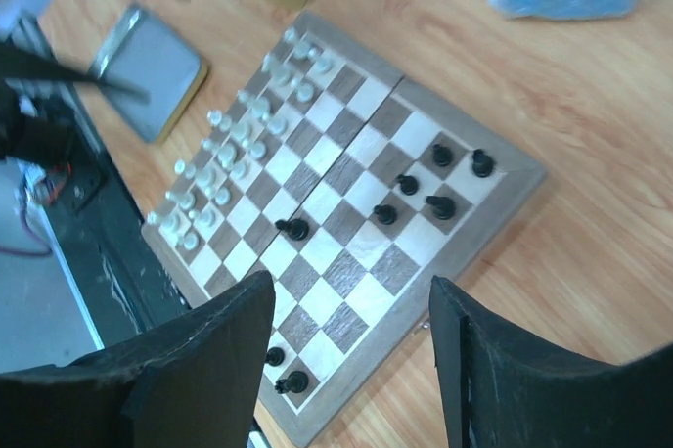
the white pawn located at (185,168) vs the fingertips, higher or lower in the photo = higher
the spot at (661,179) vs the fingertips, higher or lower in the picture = higher
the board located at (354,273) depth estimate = 34.0 cm
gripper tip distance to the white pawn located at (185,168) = 35.2 cm
